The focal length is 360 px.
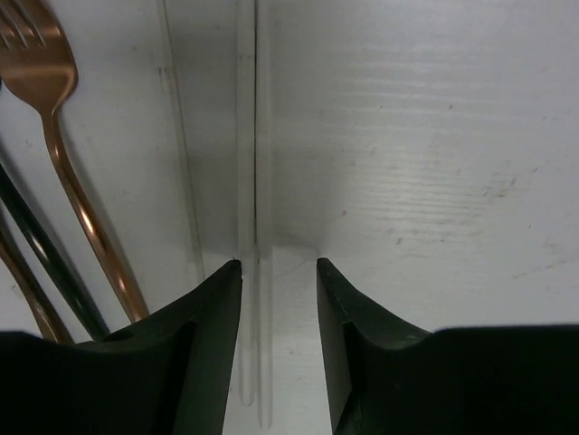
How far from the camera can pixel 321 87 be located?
0.119 meters

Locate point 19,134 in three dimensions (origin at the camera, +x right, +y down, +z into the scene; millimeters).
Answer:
(-100, -31, 130)

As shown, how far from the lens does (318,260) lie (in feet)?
0.455

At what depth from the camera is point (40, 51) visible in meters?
0.112

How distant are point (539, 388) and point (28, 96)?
0.153 metres

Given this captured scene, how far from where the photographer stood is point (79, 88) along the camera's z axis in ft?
0.397

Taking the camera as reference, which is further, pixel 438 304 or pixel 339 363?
pixel 438 304

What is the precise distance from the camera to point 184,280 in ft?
0.540

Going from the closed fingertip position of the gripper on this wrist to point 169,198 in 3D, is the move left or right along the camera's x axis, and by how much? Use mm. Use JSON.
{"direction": "left", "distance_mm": 43}

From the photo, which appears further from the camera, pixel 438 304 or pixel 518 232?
pixel 438 304

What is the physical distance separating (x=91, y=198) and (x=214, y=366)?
0.297 ft

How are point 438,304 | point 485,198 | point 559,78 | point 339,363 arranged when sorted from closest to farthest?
point 339,363, point 559,78, point 485,198, point 438,304

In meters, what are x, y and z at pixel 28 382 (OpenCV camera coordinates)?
(-0.025, 0.016, 0.034)

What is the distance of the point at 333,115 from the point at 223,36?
44mm

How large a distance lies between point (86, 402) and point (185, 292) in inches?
5.07

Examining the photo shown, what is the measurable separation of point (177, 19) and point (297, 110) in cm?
4.6

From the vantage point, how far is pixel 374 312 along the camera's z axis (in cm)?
8.8

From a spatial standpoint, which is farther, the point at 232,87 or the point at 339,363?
the point at 232,87

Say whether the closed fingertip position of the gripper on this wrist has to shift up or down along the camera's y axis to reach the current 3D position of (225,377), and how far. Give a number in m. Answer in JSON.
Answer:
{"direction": "down", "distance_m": 0.030}

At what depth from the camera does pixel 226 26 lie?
0.111 metres

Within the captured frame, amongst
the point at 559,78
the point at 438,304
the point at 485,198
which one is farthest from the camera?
the point at 438,304

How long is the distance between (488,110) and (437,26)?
0.034 metres

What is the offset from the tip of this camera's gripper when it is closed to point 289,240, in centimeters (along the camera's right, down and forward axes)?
(0.4, -1.0, 0.3)

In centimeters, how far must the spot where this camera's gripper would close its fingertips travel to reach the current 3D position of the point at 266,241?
1.2

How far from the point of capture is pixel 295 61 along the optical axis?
115 mm

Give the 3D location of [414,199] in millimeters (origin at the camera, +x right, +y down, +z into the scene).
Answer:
(49, -8, 140)

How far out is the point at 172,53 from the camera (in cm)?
11.5
